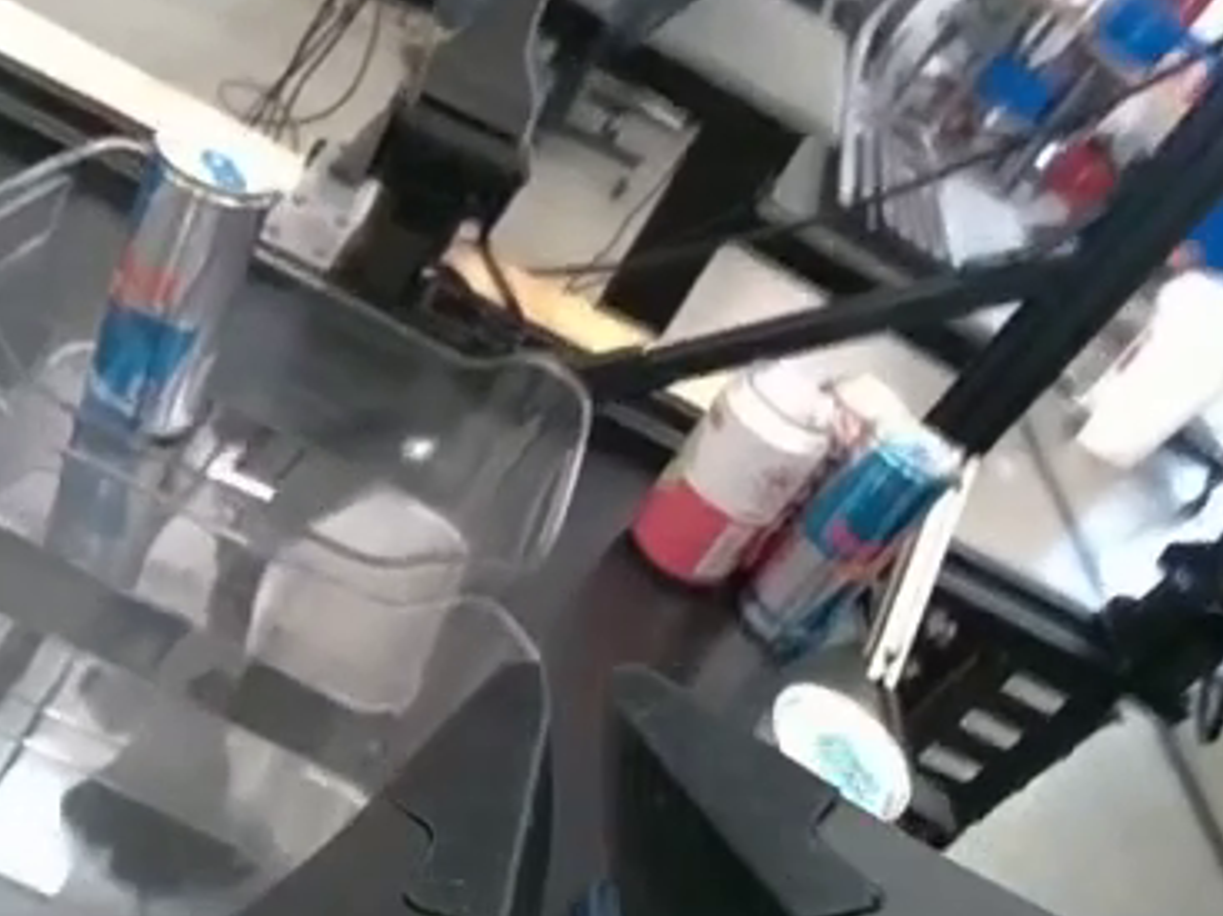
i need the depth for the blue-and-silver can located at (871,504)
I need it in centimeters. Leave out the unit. 55
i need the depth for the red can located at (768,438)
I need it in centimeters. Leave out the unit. 55
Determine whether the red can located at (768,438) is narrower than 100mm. Yes
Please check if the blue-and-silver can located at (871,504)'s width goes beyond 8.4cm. No
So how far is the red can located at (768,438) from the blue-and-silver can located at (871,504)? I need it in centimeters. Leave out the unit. 6
